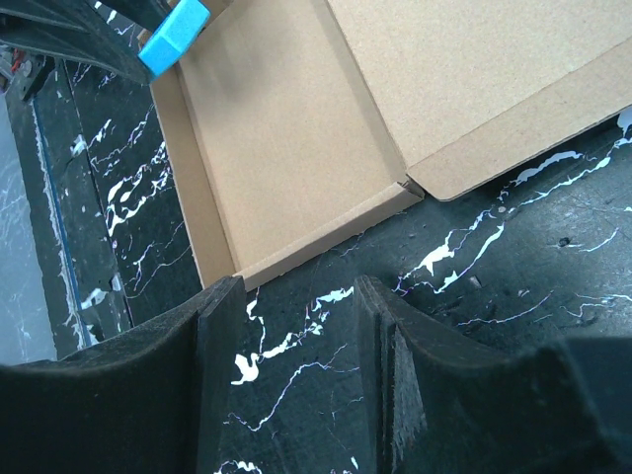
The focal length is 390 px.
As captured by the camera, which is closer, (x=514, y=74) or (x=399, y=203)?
(x=514, y=74)

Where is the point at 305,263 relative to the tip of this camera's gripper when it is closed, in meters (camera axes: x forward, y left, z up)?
(0.078, -0.002, 0.004)

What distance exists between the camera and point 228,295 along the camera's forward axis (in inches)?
5.11

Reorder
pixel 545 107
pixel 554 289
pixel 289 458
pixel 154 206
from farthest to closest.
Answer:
pixel 154 206 > pixel 289 458 > pixel 554 289 > pixel 545 107

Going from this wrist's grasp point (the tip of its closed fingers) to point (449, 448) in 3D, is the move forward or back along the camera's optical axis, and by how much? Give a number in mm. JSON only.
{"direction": "back", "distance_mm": 84}

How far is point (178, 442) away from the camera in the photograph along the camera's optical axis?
8.4 centimetres

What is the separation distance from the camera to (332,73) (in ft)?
0.739

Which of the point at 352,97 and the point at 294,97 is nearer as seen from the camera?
the point at 352,97

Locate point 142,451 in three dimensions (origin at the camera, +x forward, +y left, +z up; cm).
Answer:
(7.0, 3.2, -3.9)

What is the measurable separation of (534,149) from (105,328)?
34.8cm

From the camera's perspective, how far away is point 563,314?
6.22 inches

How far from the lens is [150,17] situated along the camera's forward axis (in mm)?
220

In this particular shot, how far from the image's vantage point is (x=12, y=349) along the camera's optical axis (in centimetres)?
43.1

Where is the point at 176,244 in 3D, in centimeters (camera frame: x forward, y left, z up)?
(29.1, 10.6, -0.3)

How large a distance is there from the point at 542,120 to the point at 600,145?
0.046 metres

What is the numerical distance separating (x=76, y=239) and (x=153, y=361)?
367 millimetres

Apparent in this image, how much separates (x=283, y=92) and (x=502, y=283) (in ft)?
0.552

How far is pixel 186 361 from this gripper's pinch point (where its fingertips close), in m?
0.064

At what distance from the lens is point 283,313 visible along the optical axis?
0.233 meters

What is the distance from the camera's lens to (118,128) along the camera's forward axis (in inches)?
13.66

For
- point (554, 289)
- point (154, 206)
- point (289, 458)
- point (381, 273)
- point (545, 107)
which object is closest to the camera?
point (545, 107)

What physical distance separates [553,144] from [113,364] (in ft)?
0.444

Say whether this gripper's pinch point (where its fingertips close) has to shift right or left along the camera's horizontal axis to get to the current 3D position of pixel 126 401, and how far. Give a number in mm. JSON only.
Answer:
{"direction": "left", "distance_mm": 22}

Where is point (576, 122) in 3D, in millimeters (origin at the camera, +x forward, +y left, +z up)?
(122, -82, 37)

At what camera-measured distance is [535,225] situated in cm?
16.5

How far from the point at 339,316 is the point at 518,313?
89 mm

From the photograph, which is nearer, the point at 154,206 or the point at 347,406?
the point at 347,406
